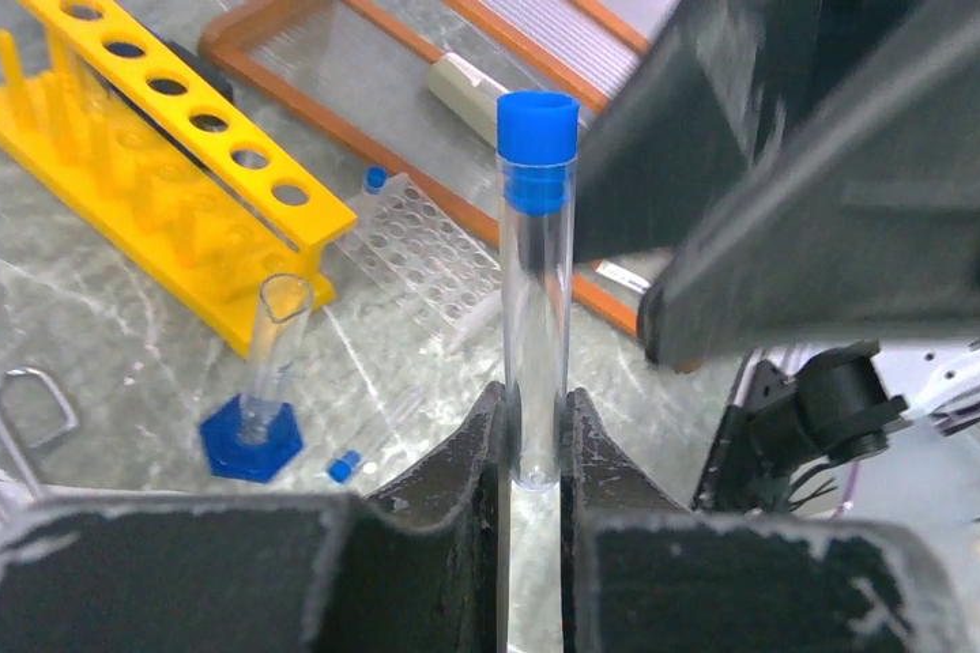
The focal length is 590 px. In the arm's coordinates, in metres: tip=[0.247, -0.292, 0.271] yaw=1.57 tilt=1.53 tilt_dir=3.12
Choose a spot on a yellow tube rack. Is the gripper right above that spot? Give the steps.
Yellow tube rack: at (157, 163)
Going straight down, the gripper lands at: (544, 399)
Gap right in the picture ≈ -0.188 m
Gap up in the picture ≈ 0.248 m
Picture right, in the arm's axes = (cos(yaw), sin(yaw)) = (cos(1.57), sin(1.57)) = (0.001, 1.000)
Picture up, in the arm's axes = (-sin(yaw), cos(yaw)) = (-1.000, 0.001)
Move = gap right × picture right + gap up × picture up = -0.188 × (0.001, 1.000) + 0.248 × (-1.000, 0.001) = (-0.248, -0.188) m
Target = tip + move = (0.247, -0.292) + (-0.248, -0.188) = (-0.001, -0.480) m
Length of the move = √((-0.248)² + (-0.188)²) = 0.311 m
Lined up (within 0.02 m)? 0.311 ≥ 0.02, so no
